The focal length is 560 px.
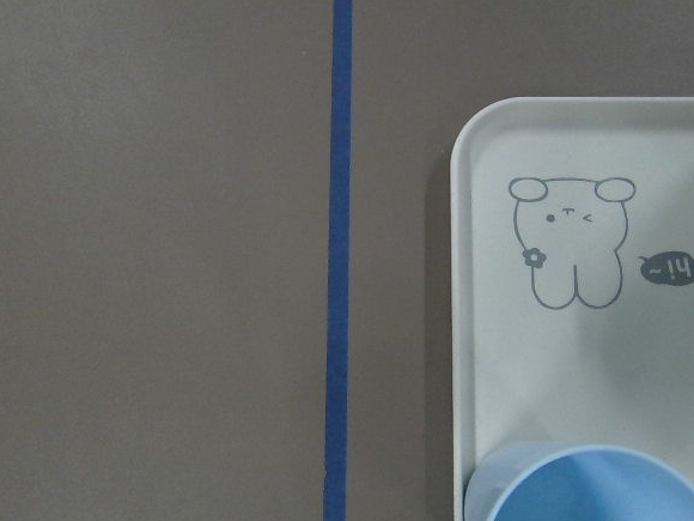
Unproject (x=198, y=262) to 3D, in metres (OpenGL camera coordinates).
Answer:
(-0.071, -0.001, -0.269)

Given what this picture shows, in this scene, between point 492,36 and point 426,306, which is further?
point 492,36

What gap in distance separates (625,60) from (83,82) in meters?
0.275

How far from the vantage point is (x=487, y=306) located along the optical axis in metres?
0.257

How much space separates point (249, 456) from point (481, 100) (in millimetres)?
204

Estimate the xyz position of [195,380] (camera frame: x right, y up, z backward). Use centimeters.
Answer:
(-7.0, -5.6, -25.8)

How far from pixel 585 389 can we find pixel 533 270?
0.193 ft

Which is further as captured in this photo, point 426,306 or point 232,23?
point 232,23

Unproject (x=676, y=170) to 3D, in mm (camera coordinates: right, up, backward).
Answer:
(158, 43, -264)

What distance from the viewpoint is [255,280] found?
26.6 cm

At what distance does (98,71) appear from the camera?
0.949ft

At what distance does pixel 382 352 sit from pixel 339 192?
8.0 cm

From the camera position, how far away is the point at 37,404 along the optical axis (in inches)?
10.23

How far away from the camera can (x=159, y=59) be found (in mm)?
289

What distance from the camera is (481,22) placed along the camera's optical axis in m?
0.285

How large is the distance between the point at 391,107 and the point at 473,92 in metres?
0.041

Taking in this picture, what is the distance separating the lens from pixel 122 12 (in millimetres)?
295

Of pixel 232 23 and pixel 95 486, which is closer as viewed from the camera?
pixel 95 486

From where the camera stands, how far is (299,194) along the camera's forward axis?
0.893 ft

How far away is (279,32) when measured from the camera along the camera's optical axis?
289 mm

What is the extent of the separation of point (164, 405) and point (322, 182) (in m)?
0.128
